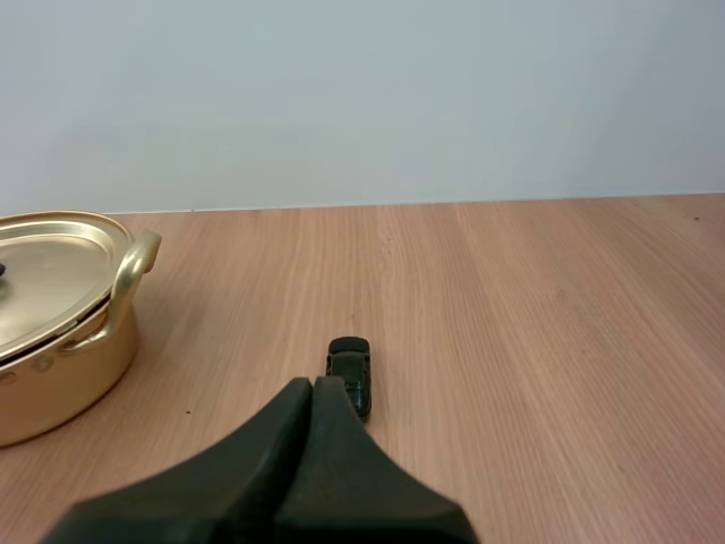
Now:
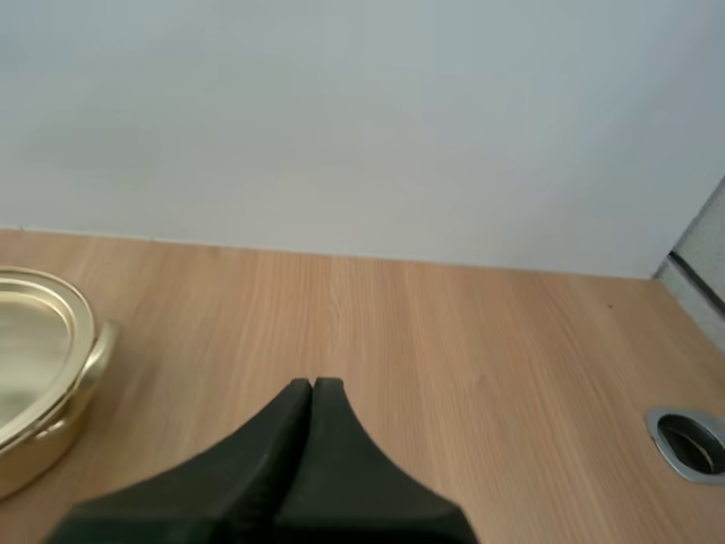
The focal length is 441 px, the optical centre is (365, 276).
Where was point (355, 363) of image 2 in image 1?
[413, 290]
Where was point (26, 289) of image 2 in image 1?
[70, 229]
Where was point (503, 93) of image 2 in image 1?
out of view
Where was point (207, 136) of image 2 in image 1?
[237, 85]
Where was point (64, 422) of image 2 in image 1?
[106, 331]
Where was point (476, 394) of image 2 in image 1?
[556, 307]
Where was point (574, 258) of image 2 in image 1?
[643, 177]
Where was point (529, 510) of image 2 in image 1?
[647, 411]
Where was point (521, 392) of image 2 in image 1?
[609, 301]
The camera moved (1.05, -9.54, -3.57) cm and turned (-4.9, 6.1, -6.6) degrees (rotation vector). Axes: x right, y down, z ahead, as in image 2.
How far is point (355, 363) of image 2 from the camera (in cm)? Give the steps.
In image 1: (413, 290)
Lens distortion: small
Without the rotation = (413, 290) rotated by (4.9, -6.1, 6.6) degrees = (366, 255)
Shift in y = 255 - 363 = -108 px
Pixels from centre = 255 - 276 = -21 px
Depth = (focal length * move down - pixels from centre * move ahead) / shift = (441 * (-9.54) - (-21) * (-3.57)) / (-108) = (-4207.14 - 74.97) / (-108) = -4282.11 / (-108) = 39.6 cm
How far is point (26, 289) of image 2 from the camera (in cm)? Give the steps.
In image 1: (70, 229)
Lens distortion: small
Without the rotation = (70, 229) rotated by (4.9, -6.1, 6.6) degrees = (1, 145)
Shift in y = 145 - 289 = -144 px
Pixels from centre = 145 - 276 = -131 px
Depth = (focal length * move down - pixels from centre * move ahead) / shift = (441 * (-9.54) - (-131) * (-3.57)) / (-144) = (-4207.14 - 467.67) / (-144) = -4674.81 / (-144) = 32.5 cm
